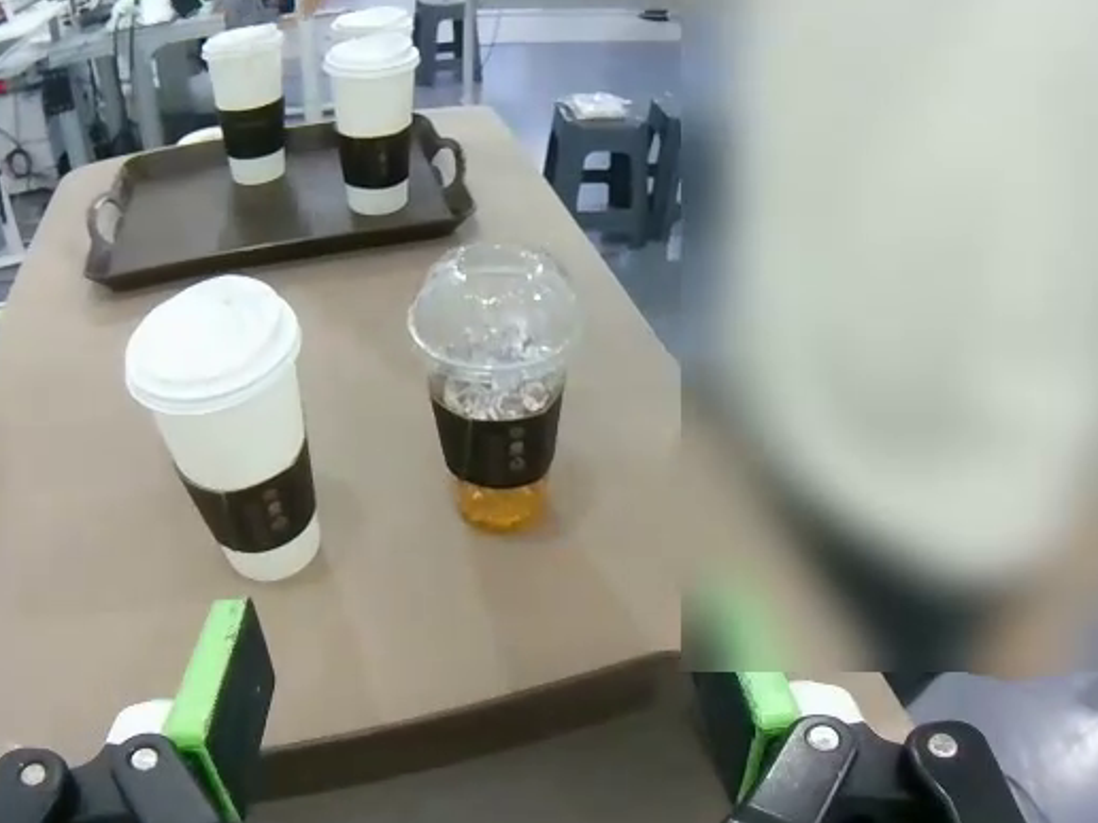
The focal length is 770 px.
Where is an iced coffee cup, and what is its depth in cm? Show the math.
Pixel: (496, 309)
Endpoints: (428, 375), (560, 399)
Apparent size = √((560 - 428)² + (399 - 375)²) = 134 px
Physical size ≈ 7.1 cm
Depth = focal length × physical size / apparent size = 770 × 7.1 / 134 = 40.8 cm
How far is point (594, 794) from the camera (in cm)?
34.2
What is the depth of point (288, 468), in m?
0.39
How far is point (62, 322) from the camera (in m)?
0.61
